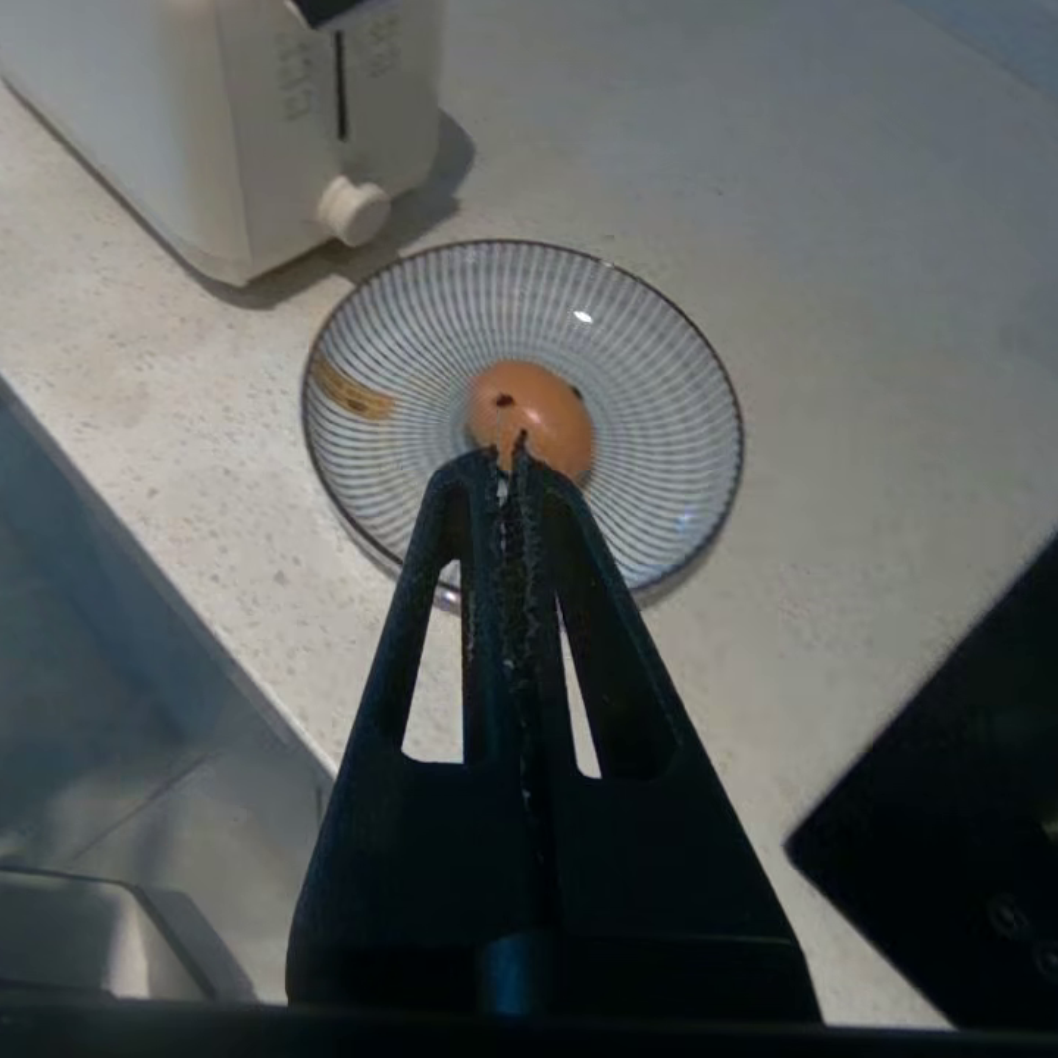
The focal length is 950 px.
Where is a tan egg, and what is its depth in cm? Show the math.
Position in the image: (523, 398)
Edge pixels: (470, 409), (593, 429)
Span in pixels = sqrt((593 - 470)^2 + (429 - 409)^2) = 125 px
Actual span ≈ 4.9 cm
Depth = focal length * actual span / span in pixels = 950 * 4.9 / 125 = 37.2 cm
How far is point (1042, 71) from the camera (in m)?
0.56
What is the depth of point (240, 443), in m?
0.40
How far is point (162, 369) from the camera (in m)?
0.42
